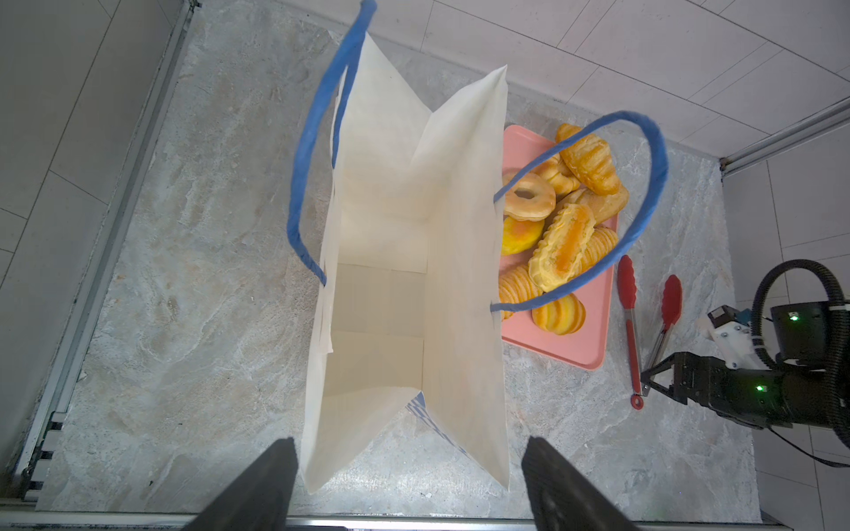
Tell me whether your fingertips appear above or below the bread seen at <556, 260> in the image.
below

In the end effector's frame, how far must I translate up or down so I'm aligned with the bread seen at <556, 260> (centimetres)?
down by 10.2 cm

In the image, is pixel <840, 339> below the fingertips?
no

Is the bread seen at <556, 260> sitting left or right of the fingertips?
right

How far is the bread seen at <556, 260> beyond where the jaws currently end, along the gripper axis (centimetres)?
around 35.6 cm

